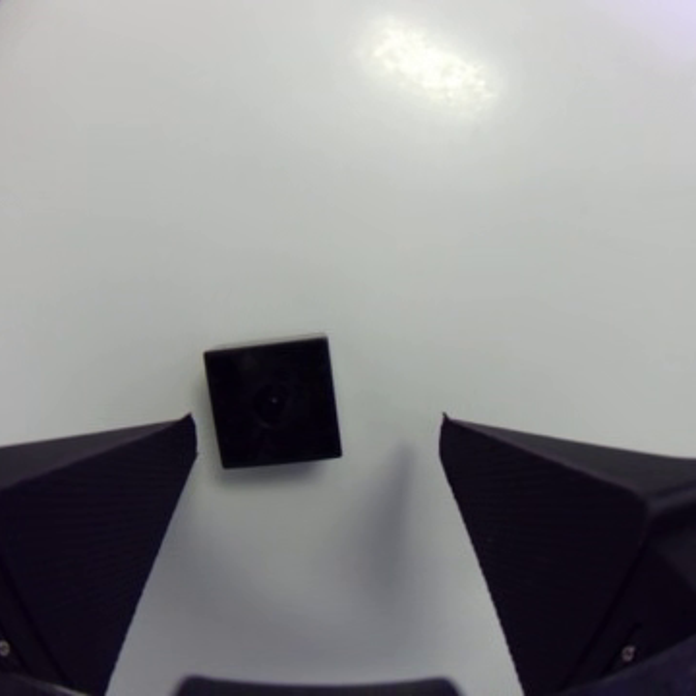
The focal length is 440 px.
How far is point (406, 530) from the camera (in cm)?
13.2
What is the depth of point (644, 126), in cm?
12.7
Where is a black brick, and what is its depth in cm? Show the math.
Location: (273, 403)
Edge pixels: (212, 412), (333, 396)
Size in the image = sqrt((333 - 212)^2 + (412 - 396)^2) = 122 px
Real size ≈ 3.2 cm
Distance = focal length * real size / size in the image = 440 * 3.2 / 122 = 11.5 cm
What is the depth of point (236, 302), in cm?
12.9
